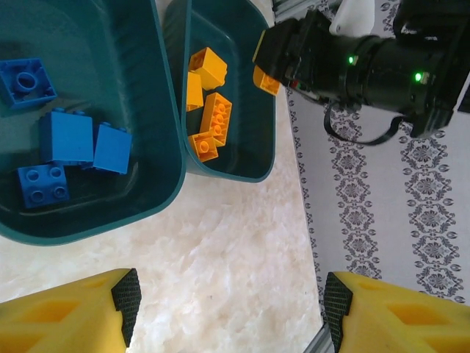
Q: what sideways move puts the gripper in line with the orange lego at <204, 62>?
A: Left 3.5 cm
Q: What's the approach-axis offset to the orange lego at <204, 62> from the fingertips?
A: 31.1 cm
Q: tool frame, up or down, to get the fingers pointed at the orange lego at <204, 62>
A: Up
